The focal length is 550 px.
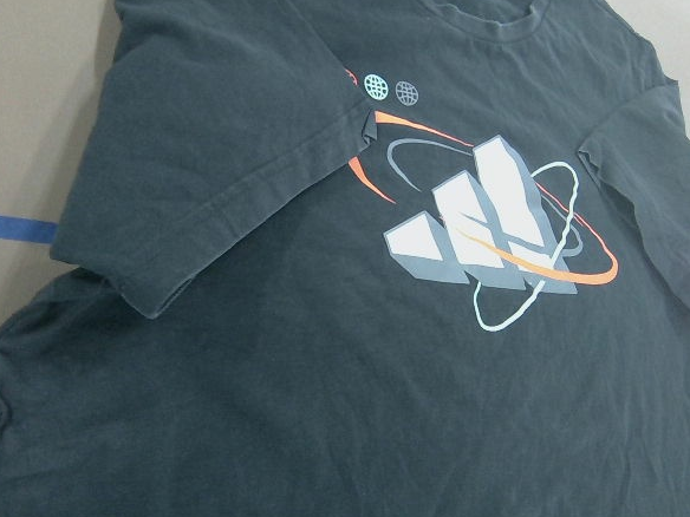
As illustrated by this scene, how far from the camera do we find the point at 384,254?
0.327 metres

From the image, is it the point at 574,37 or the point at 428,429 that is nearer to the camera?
the point at 428,429

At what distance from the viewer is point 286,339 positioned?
28.3 cm

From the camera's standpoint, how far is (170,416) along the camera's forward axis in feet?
0.810

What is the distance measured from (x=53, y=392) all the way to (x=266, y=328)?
0.098m

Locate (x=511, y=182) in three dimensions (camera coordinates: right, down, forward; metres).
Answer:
(0.119, -0.055, 0.394)

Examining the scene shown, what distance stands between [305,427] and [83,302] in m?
0.121

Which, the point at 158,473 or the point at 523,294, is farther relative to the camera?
the point at 523,294

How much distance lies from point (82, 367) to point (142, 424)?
3.6cm

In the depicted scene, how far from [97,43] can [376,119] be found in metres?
0.162

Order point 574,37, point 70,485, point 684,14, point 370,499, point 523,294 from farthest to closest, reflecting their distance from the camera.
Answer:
point 684,14
point 574,37
point 523,294
point 370,499
point 70,485

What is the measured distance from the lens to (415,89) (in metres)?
0.368

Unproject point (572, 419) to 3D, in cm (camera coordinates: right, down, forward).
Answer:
(15.4, 10.9, 37.1)

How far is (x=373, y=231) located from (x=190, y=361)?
13.0 centimetres

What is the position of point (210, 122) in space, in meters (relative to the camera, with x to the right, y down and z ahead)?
(-0.065, -0.066, 0.267)

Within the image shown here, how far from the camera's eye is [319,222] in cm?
31.0

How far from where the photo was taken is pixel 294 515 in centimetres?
26.3

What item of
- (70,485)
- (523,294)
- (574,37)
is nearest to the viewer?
(70,485)

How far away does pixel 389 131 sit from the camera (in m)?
0.348

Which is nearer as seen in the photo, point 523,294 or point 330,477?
point 330,477

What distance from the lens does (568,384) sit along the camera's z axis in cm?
37.7

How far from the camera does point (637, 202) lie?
445 millimetres

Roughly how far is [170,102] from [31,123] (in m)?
0.062
